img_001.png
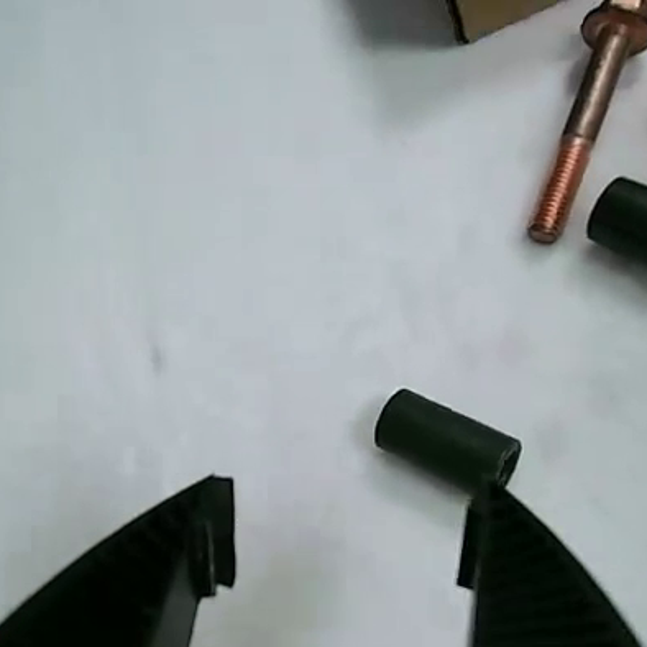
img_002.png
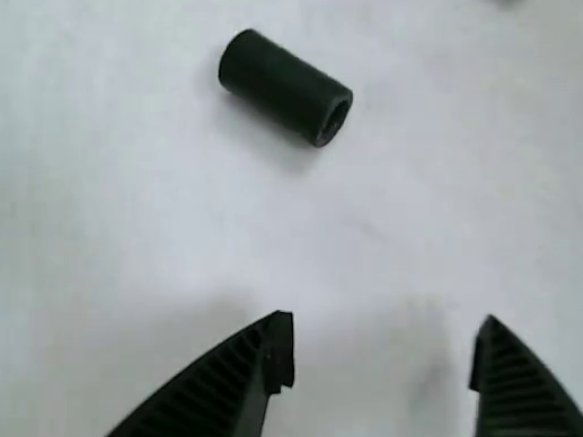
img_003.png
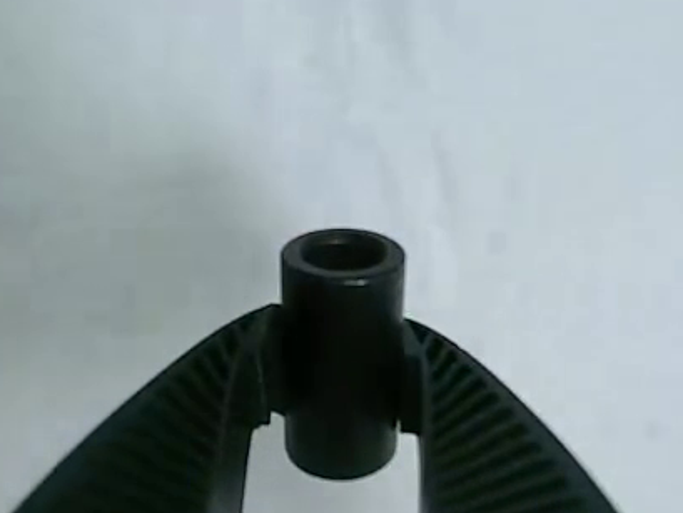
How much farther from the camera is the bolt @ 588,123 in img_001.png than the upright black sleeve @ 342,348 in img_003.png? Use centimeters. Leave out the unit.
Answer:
8.7
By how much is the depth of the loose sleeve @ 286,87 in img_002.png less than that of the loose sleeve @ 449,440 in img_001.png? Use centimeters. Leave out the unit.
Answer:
5.0
